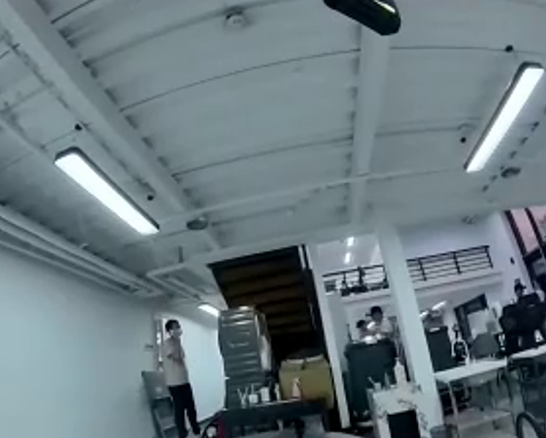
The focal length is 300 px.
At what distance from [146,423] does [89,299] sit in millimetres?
1830

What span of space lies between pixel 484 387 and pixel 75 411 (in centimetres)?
438.1

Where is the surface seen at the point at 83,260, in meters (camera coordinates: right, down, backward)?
(-1.915, 0.341, -2.748)

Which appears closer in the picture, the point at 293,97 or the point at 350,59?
the point at 350,59

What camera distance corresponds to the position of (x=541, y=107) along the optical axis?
7.031 ft

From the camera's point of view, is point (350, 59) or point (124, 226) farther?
point (124, 226)

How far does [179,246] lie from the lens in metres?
3.577

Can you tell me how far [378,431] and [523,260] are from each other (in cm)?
506.4

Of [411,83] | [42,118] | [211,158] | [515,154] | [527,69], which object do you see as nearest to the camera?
[527,69]

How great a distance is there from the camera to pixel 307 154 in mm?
2583

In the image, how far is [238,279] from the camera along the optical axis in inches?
159.19

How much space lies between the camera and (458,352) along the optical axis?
9.179 ft

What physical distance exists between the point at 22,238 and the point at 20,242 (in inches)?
8.25

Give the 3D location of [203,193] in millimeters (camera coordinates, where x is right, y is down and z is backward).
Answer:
(-655, -251, -2839)

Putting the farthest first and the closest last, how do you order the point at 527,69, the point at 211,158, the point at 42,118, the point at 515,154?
the point at 515,154 > the point at 211,158 > the point at 42,118 > the point at 527,69

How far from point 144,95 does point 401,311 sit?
298.6 centimetres

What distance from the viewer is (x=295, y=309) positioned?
4.303 m

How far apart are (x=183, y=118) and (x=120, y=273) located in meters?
2.049

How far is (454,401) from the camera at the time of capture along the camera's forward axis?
225.4cm

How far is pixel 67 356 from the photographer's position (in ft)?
8.117

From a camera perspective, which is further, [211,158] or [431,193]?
[431,193]

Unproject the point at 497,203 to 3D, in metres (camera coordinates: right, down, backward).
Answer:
(2.958, -0.340, -3.424)

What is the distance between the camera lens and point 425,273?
16.531 ft
